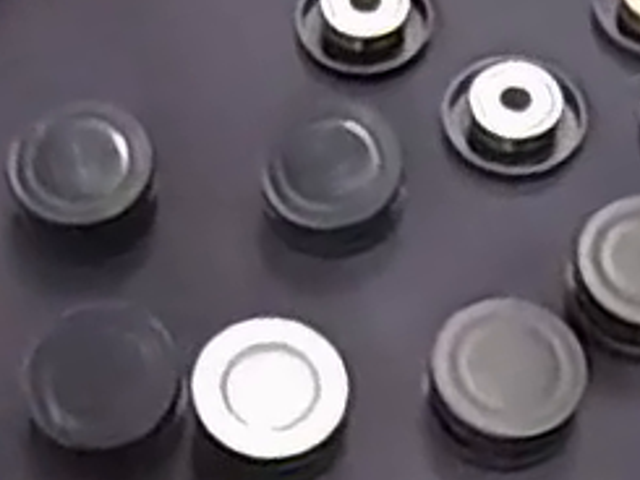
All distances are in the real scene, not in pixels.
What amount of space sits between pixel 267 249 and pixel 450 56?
0.241 ft

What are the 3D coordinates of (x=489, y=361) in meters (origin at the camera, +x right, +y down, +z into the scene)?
(0.036, 0.026, 0.351)

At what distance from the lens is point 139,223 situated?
39.0cm

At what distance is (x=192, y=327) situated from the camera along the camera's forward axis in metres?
0.371

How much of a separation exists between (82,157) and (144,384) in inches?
2.28

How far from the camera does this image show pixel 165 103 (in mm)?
408

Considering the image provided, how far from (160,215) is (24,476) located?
2.82 inches

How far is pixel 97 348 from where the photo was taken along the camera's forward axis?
1.164ft

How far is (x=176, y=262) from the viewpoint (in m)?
0.382

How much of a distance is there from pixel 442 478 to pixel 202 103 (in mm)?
116

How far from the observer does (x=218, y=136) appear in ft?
1.323

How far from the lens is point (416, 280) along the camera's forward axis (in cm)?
37.9

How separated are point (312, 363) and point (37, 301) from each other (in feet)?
0.226

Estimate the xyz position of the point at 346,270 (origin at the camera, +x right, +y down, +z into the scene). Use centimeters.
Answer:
(0.6, 0.7, 38.2)

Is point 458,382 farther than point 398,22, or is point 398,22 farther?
point 398,22

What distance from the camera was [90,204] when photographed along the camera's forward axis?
0.374 metres

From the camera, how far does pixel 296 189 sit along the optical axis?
1.241 feet

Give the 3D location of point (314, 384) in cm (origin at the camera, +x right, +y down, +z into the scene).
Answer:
(-0.1, 3.1, 35.0)

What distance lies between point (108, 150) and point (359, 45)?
0.072 m
